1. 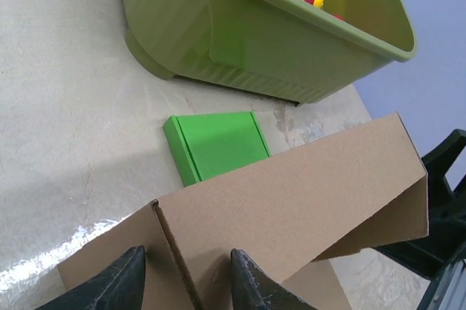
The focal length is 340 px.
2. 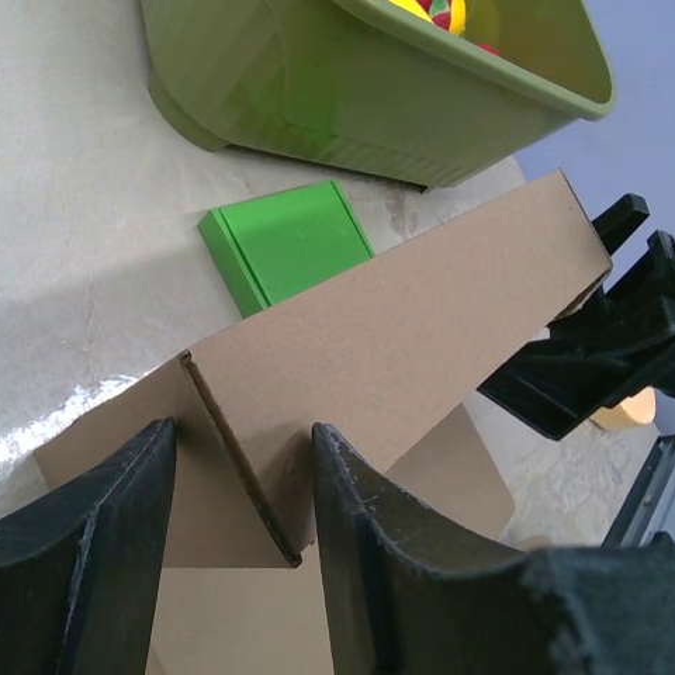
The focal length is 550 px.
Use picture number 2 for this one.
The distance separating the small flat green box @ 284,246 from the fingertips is 25 centimeters.
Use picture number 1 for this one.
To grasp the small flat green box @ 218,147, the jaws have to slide right.
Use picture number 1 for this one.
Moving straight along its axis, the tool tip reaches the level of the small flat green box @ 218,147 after 22 centimeters.
